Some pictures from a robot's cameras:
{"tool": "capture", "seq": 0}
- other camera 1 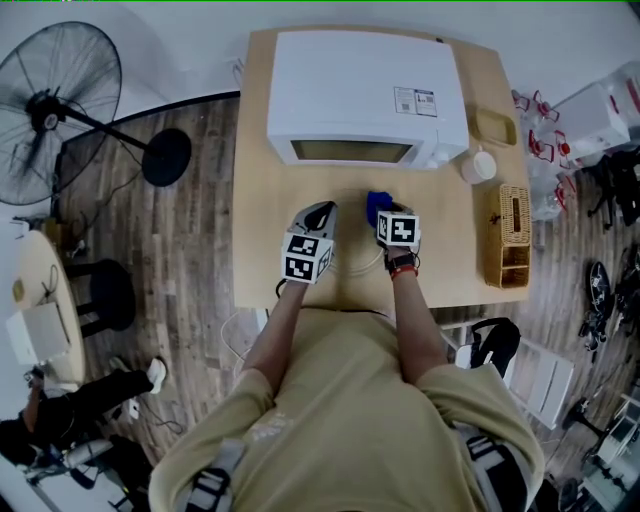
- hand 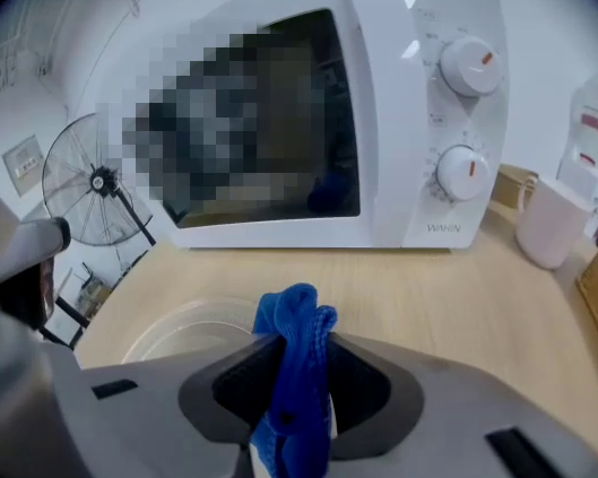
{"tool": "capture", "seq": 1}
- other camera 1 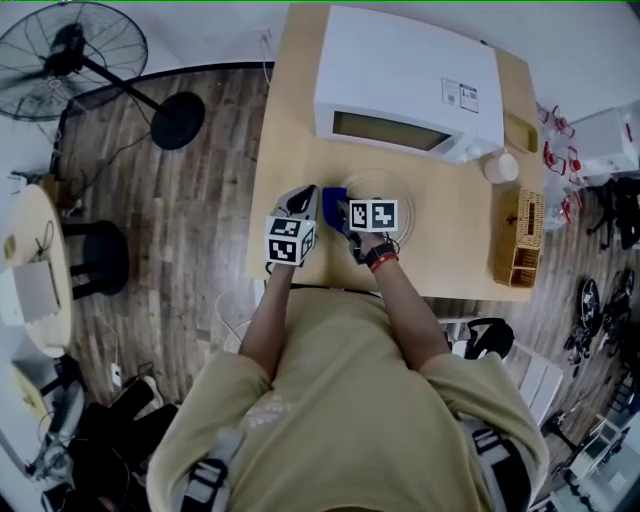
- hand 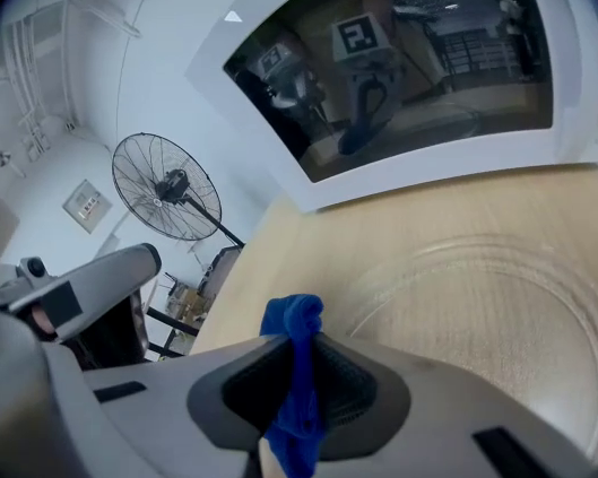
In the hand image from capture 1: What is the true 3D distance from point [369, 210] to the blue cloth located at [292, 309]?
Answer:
15.7 centimeters
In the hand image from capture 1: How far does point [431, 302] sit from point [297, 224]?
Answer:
21.8 centimeters
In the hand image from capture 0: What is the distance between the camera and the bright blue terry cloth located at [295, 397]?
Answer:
8.4 centimeters
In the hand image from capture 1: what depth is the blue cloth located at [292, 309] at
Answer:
10.1 centimeters
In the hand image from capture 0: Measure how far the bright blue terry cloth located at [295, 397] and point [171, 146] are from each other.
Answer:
25.9 centimeters
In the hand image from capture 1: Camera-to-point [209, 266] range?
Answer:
238.2 centimeters
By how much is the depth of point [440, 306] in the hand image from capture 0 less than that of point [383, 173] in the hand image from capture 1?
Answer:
5.0 centimeters
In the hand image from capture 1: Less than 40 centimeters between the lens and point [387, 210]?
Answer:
Yep
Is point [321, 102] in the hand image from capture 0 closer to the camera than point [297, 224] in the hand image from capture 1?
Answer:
Yep
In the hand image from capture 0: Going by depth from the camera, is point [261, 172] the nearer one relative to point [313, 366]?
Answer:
Nope
